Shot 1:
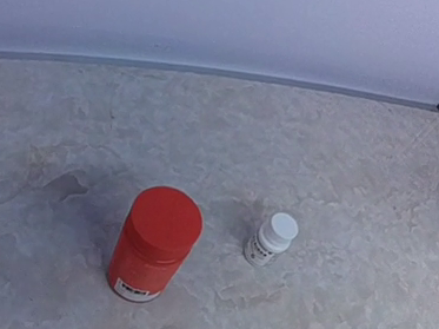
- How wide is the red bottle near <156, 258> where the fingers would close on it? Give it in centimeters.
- Around 5.1 cm across.
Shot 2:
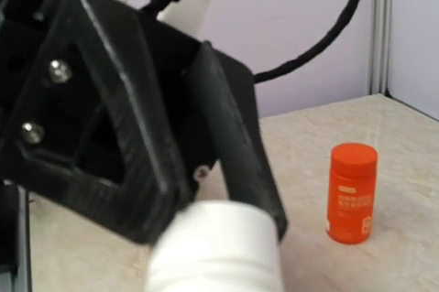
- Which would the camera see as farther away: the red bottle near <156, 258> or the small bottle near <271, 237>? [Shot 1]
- The small bottle.
